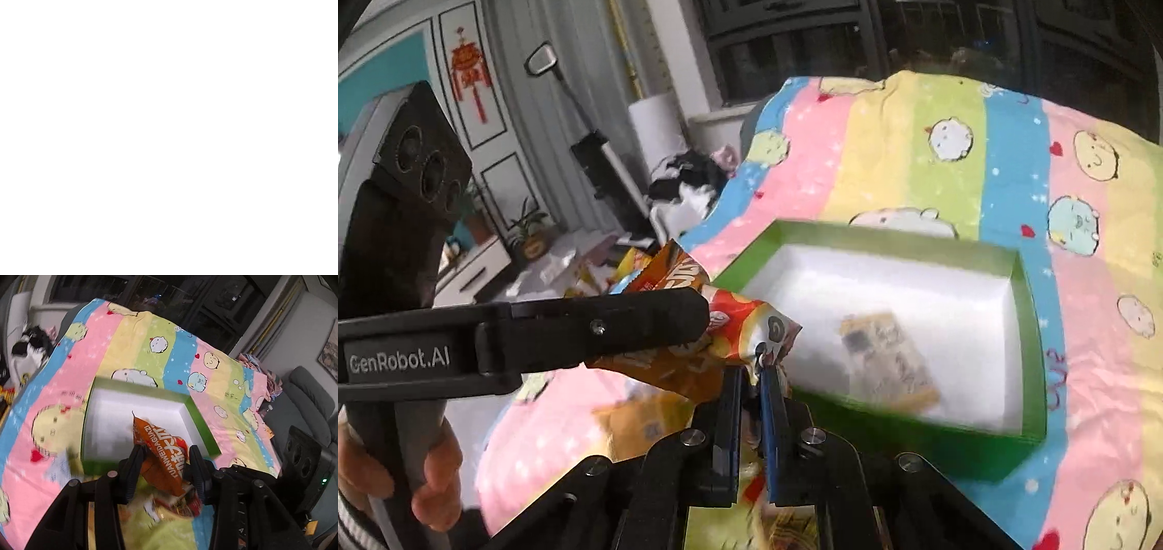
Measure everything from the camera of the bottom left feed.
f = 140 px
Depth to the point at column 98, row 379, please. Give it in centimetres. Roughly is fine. Roughly 27 cm.
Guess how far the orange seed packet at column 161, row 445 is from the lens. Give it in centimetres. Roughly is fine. Its depth is about 11 cm.
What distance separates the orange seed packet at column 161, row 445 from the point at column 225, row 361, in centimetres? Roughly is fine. Around 70 cm, point to point.
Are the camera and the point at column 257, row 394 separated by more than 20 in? Yes.
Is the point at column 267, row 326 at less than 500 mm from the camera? No.
